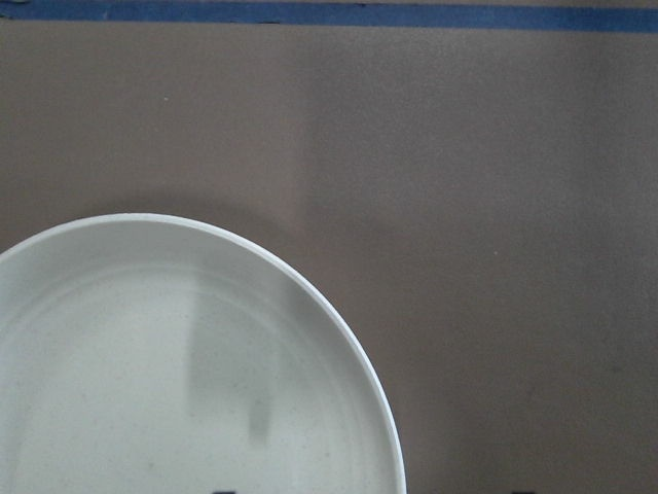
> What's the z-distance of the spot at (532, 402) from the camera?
Around 18.4 centimeters.
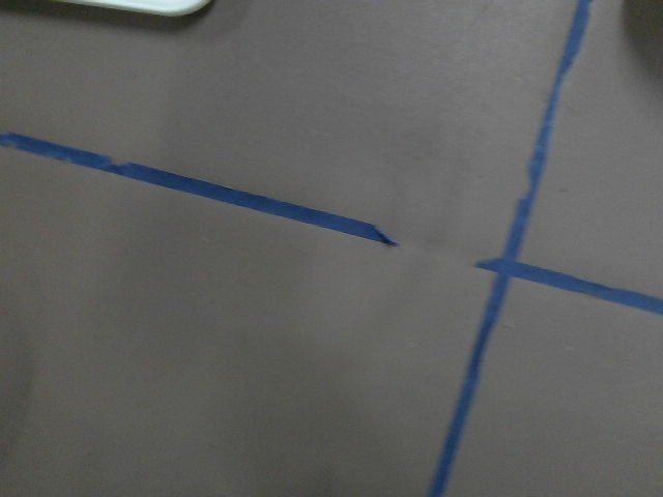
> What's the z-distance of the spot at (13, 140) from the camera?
Around 30.8 centimeters.
